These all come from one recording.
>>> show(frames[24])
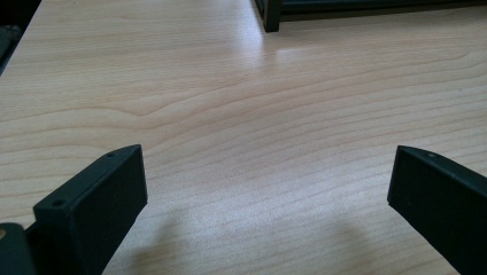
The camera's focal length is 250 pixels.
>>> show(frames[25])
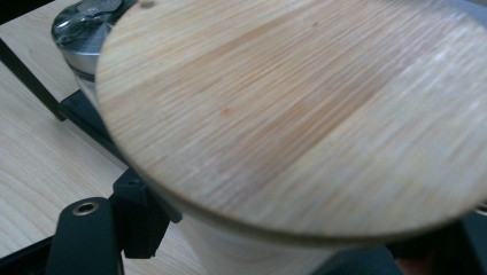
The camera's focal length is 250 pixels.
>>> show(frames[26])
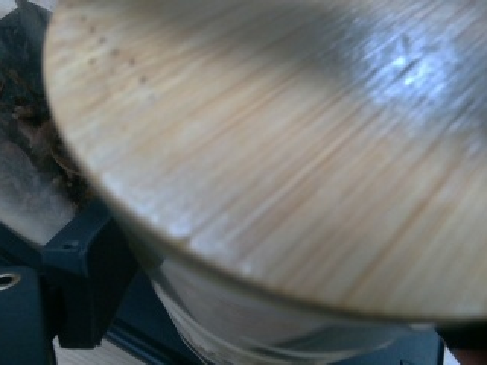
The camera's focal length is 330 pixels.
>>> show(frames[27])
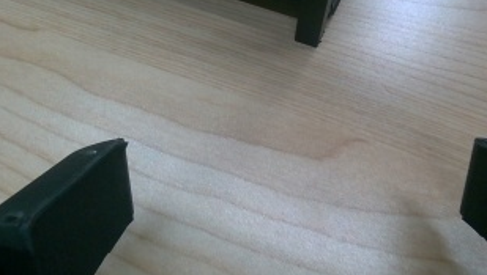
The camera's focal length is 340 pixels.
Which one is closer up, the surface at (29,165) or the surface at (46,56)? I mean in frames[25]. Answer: the surface at (29,165)
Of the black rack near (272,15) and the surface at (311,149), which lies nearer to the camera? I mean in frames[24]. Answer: the surface at (311,149)
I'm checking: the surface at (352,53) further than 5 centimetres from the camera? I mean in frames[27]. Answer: yes
